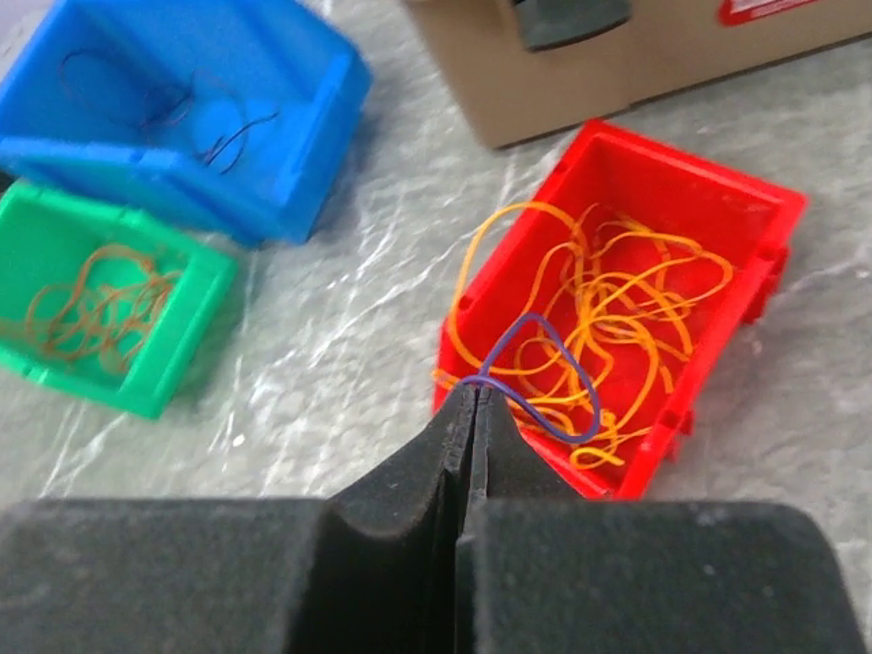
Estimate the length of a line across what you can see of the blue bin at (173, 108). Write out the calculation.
Physical span ≈ 25.0 cm
Opposite edges: (25, 49), (346, 146)
Span in pixels = √((346 - 25)² + (146 - 49)²) = 335 px
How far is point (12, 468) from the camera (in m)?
0.434
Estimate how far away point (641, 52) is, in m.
0.354
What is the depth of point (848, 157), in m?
0.355
